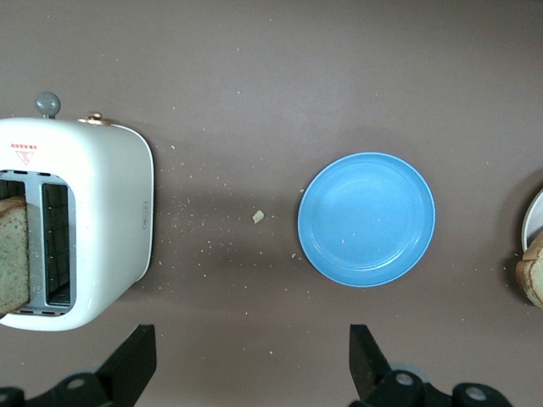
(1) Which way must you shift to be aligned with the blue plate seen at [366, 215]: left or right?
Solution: right
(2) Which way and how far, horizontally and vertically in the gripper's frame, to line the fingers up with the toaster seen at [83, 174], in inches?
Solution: left by 6.8 in, then up by 3.2 in
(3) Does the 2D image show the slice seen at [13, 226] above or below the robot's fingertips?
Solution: above
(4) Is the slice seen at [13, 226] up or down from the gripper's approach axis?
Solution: up
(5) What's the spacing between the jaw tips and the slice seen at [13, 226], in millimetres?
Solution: about 284 mm
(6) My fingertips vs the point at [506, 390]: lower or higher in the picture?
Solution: higher
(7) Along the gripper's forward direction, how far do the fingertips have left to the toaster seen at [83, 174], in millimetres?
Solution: about 158 mm
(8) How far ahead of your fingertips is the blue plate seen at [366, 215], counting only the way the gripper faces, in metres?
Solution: about 0.325 m
